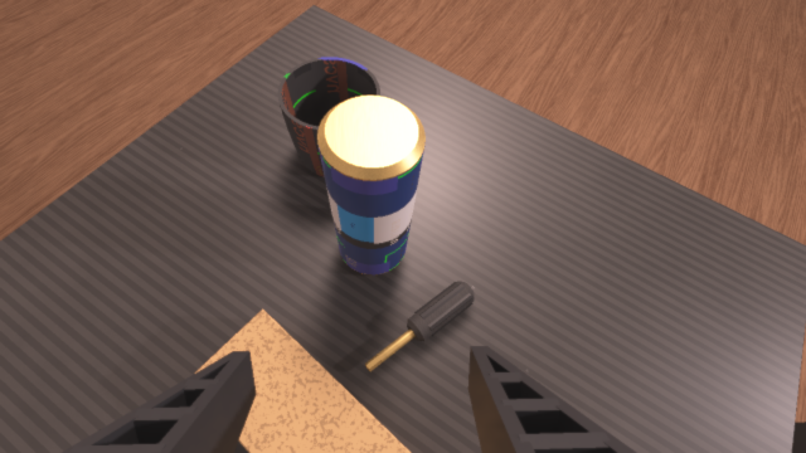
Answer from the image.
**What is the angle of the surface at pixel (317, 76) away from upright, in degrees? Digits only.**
1

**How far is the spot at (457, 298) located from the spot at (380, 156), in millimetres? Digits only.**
132

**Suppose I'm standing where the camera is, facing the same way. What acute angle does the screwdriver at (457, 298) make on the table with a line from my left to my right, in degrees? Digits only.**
38

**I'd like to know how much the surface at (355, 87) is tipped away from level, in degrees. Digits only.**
88

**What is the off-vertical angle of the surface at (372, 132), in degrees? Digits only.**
90

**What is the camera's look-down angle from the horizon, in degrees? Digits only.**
62

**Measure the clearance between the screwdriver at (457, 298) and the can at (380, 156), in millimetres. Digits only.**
37

